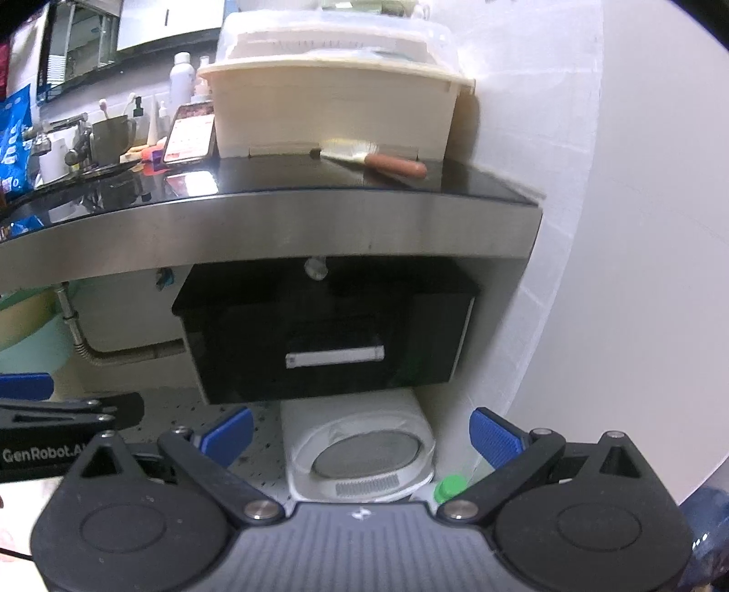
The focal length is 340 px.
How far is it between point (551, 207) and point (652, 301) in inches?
6.59

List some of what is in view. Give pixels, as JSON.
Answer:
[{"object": "green-capped bottle", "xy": [449, 487]}, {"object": "hairbrush", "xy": [373, 156]}]

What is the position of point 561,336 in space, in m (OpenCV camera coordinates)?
(0.234, 0.006, 0.346)

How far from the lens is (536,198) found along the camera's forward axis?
1.163ft

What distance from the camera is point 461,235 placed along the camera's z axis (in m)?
0.349

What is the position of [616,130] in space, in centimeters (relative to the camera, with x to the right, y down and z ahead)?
(24.8, -19.5, 21.5)

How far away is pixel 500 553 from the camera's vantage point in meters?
0.045

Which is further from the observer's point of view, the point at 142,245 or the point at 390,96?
the point at 390,96

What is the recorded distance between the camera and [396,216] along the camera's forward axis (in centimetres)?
32.2

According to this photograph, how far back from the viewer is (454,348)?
0.516 meters

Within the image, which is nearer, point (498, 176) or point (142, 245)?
point (142, 245)

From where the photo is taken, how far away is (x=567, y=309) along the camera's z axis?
0.334 m

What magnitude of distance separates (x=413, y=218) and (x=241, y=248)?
173 mm

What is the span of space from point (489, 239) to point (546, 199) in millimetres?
92

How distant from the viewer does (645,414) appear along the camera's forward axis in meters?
0.230

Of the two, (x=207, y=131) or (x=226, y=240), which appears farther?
(x=207, y=131)

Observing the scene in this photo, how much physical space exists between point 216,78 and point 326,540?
509 millimetres

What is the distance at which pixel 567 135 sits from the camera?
278mm
